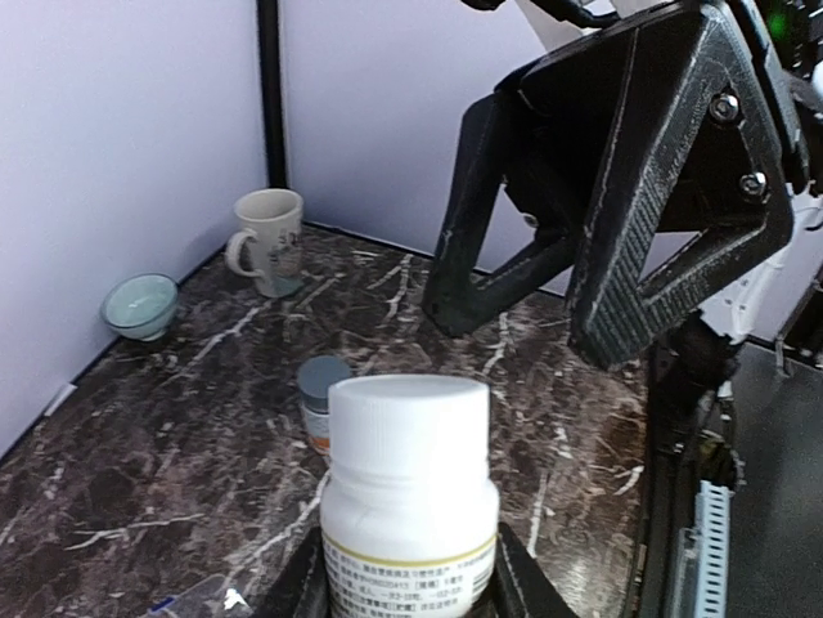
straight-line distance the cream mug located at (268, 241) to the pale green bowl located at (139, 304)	21.6 centimeters
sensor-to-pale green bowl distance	55.8 centimeters
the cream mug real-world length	15.4 centimeters
